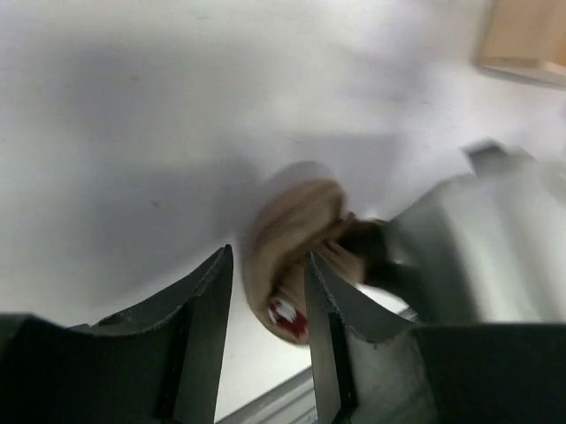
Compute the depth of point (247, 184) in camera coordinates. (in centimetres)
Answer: Approximately 18.2 cm
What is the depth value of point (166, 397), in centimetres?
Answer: Approximately 6.8 cm
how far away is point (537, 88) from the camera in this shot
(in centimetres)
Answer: Approximately 42.5 cm
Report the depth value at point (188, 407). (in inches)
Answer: Approximately 3.2 in
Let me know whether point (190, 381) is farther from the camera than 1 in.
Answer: Yes
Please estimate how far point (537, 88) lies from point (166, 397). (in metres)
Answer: Approximately 0.529 m
